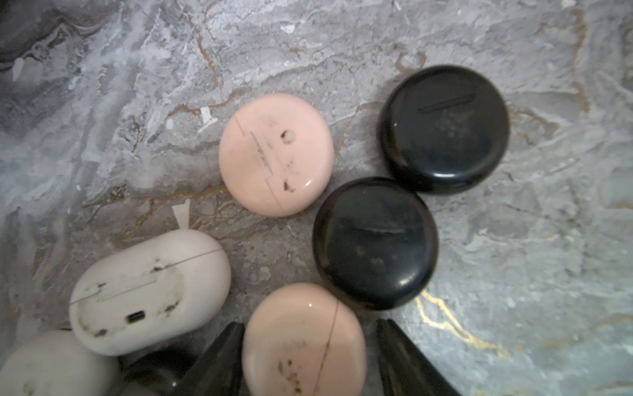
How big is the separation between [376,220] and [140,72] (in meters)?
0.136

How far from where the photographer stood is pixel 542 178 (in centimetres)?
9.4

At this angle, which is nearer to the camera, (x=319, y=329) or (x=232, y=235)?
(x=319, y=329)

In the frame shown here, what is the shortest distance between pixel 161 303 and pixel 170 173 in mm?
58

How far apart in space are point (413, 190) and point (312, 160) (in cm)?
4.1

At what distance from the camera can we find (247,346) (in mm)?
78

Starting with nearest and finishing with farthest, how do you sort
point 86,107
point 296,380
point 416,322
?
point 296,380, point 416,322, point 86,107

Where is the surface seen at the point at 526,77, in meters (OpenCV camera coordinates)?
(0.095, -0.052, 0.097)

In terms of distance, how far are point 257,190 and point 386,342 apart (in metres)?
0.071

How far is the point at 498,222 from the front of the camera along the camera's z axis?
9.4 cm

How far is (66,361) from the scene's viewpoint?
8.7 centimetres

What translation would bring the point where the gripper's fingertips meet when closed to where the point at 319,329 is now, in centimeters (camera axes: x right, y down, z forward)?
(0.3, -1.0, -2.0)

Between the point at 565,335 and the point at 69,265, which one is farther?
the point at 69,265

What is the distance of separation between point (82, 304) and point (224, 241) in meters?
0.055

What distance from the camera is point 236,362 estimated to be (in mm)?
81

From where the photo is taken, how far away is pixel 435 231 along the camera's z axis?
7.9 cm

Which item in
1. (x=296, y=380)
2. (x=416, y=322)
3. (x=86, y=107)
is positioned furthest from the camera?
(x=86, y=107)

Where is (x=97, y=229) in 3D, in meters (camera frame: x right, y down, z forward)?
(-0.107, 0.012, 0.111)

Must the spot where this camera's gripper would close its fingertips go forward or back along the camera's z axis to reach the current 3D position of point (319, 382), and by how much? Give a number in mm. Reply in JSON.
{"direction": "back", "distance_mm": 24}

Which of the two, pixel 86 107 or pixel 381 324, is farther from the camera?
pixel 86 107

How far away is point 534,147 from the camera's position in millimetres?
95

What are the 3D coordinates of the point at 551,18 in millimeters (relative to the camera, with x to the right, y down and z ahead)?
(107, -77, 98)

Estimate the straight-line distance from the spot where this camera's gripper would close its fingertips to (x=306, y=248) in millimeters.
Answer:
31

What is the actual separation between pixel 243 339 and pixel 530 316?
0.115m

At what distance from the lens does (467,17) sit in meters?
0.102

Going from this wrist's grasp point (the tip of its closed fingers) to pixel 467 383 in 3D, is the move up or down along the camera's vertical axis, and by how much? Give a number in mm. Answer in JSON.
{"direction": "down", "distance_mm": 19}

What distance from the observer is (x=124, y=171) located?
11.2 cm
